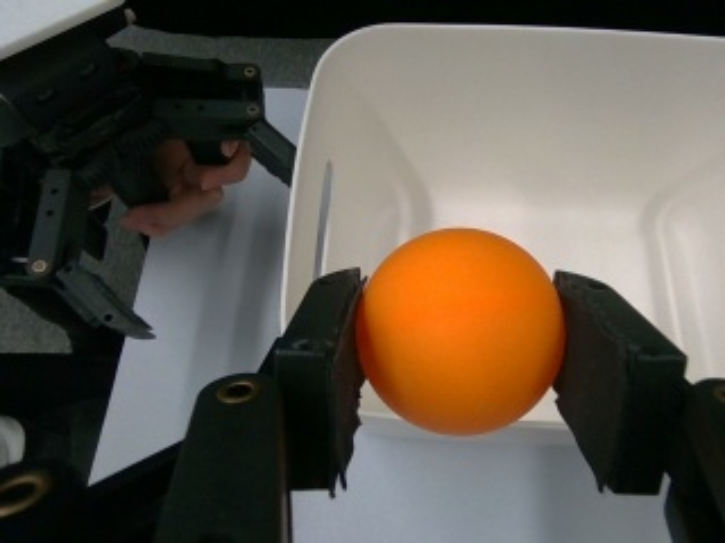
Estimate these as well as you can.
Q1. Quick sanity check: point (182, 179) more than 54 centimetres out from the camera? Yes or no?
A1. no

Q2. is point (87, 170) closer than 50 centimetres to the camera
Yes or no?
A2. yes

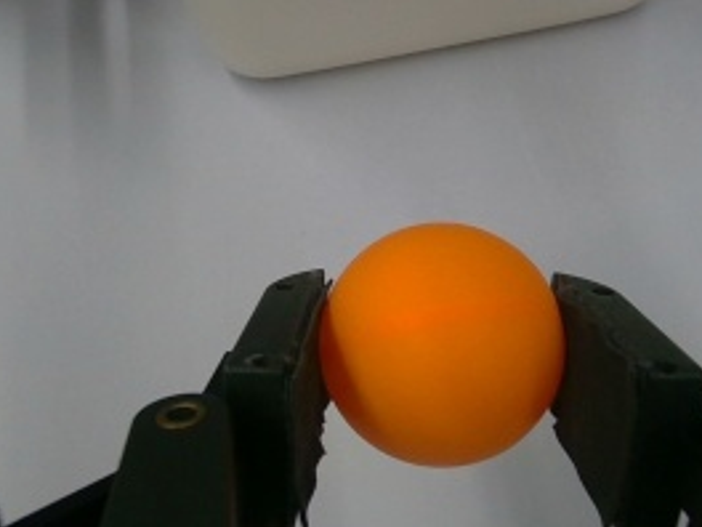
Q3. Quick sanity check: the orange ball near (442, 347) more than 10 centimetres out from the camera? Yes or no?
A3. no

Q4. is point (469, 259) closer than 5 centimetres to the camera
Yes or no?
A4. no

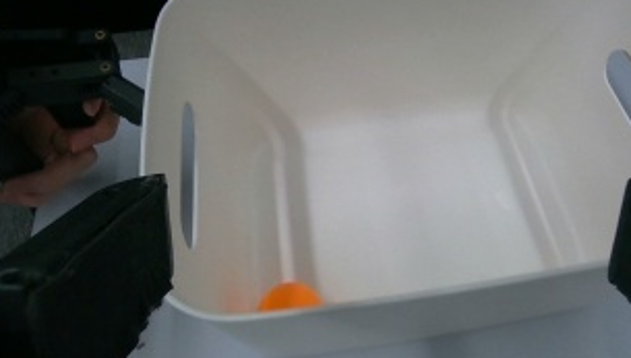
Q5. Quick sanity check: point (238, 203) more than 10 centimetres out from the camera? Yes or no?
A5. yes

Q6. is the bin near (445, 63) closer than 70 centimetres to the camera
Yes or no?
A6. yes

